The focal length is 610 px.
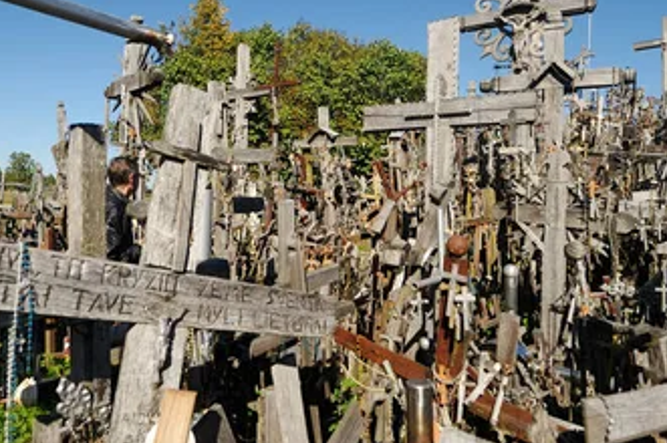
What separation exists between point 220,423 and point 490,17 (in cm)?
807

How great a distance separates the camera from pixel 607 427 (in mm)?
3570

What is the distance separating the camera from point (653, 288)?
6.44 m

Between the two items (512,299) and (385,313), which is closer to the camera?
(385,313)

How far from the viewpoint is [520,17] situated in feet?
32.0

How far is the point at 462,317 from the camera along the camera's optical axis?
20.1ft

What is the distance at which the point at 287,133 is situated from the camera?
105ft

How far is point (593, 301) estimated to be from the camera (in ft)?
24.3

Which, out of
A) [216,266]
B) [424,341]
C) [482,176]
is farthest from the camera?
[482,176]

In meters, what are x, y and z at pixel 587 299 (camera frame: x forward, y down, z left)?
(7.34, 0.87, -2.91)

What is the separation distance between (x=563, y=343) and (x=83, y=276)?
5.99m

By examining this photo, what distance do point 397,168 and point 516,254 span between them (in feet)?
8.14

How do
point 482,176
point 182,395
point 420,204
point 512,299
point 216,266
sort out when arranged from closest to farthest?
point 182,395 < point 216,266 < point 512,299 < point 420,204 < point 482,176

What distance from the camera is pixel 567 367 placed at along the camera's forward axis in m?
7.19

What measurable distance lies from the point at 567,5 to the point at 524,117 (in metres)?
2.83

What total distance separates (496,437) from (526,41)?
6554 millimetres

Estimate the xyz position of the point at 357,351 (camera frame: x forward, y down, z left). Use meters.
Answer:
(4.86, 0.99, -0.18)

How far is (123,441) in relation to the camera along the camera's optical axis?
324cm

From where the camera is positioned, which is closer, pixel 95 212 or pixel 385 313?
pixel 95 212

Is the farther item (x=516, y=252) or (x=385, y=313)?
(x=516, y=252)

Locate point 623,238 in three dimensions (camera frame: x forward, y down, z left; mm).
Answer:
(10331, 251, -4708)

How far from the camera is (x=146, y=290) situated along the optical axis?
10.3ft

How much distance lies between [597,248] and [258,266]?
5032mm
